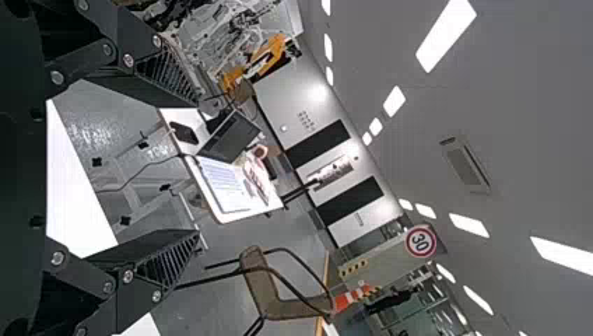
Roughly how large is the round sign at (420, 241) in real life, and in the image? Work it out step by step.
Actual size ≈ 44.1 cm
Endpoints: (420, 227), (420, 256)
Apparent size = 256 - 227 = 29 px
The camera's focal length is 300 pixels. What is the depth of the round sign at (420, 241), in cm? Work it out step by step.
Distance from the camera = focal length × actual size / apparent size = 300 × 44.1 / 29 = 456.2 cm
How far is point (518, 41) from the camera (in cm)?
217.4
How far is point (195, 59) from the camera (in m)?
4.99
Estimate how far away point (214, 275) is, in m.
2.28
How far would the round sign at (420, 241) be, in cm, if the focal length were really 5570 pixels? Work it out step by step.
Distance from the camera = focal length × actual size / apparent size = 5570 × 44.1 / 29 = 8470.2 cm
